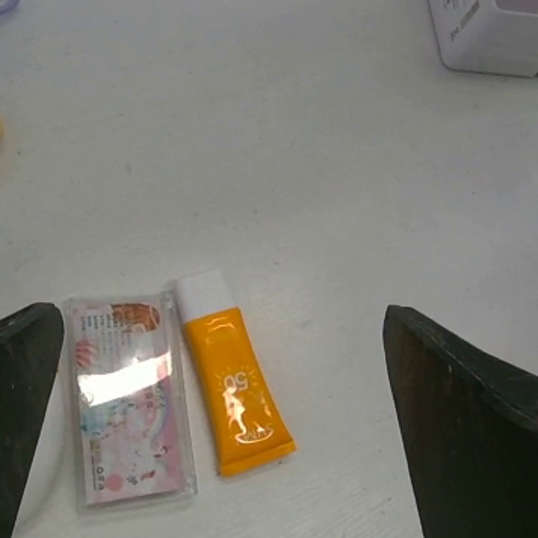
to get centred horizontally in the frame, the pink packet needs to go right.
Carrying the orange tube to the pink packet means a horizontal move to the left in the frame.
